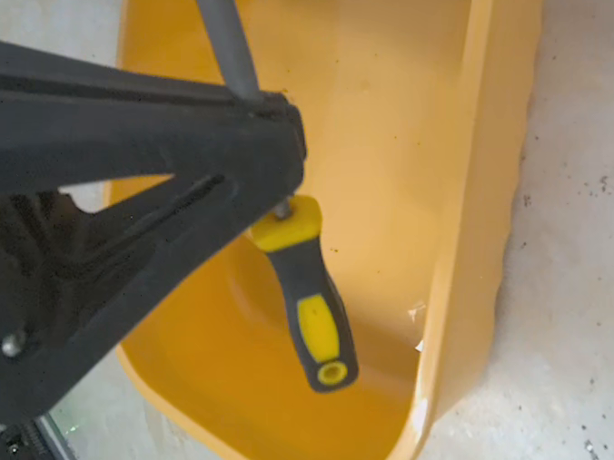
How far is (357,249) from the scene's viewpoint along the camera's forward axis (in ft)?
0.838

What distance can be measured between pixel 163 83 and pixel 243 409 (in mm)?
157

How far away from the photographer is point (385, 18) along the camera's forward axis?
237mm

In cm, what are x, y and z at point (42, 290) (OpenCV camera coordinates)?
(-5.0, 1.0, 12.4)

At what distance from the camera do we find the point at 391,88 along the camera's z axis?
0.238 metres

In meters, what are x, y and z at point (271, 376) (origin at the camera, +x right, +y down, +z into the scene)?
(-0.013, 0.053, 0.262)

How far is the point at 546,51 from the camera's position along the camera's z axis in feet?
0.639

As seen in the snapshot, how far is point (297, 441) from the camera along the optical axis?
0.223 m

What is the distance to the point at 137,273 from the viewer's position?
4.99 inches

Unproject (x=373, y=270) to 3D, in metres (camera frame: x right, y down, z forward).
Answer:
(0.028, 0.014, 0.250)

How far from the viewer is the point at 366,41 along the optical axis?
0.245 metres

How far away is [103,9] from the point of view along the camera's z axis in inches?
15.35

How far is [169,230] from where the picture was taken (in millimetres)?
128

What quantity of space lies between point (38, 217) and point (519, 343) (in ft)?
0.523

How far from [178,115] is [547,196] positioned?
13.9 cm
